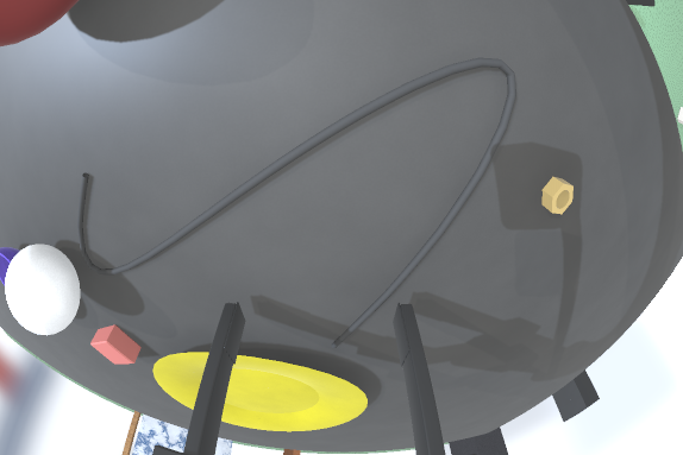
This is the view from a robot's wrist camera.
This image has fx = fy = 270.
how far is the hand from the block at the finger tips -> Roughly 16.4 centimeters.
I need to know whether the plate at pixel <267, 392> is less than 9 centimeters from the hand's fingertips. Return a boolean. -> False
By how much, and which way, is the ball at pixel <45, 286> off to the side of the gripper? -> 14.7 centimeters to the left, roughly.
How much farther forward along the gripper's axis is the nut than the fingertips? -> Something like 0.9 centimeters.
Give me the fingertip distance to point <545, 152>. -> 13.3 centimeters in a straight line.
